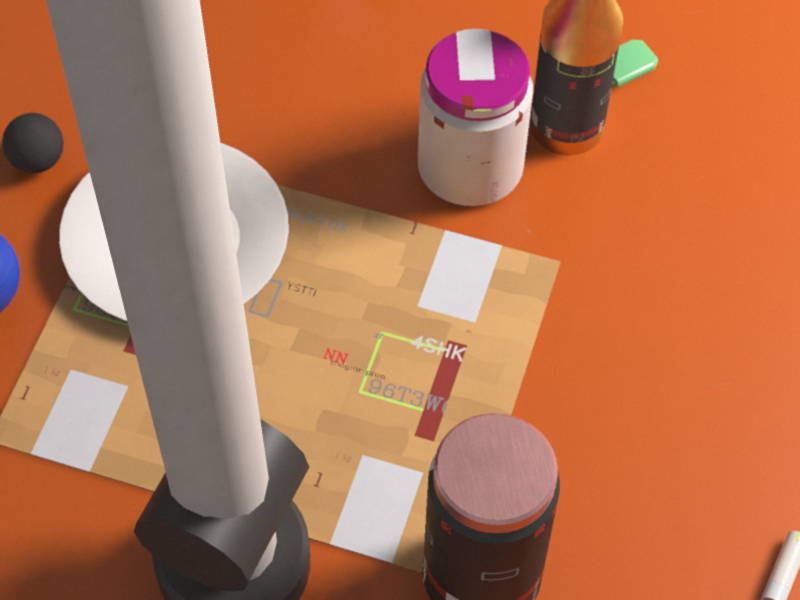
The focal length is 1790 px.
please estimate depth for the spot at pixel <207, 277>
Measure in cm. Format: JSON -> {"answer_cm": 79.0}
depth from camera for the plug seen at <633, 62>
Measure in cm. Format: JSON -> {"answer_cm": 132.0}
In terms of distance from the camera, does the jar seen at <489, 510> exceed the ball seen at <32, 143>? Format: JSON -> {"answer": false}
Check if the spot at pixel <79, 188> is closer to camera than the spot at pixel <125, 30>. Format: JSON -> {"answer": false}
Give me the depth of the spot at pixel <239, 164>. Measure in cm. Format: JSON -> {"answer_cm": 125.9}
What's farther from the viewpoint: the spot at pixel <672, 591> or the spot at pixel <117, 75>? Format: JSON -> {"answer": "spot at pixel <672, 591>"}
